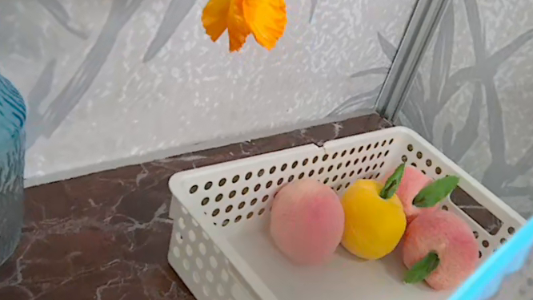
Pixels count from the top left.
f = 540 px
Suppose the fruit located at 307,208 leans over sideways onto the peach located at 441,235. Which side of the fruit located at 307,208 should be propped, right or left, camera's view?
Right
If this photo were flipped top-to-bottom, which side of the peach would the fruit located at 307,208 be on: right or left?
Left
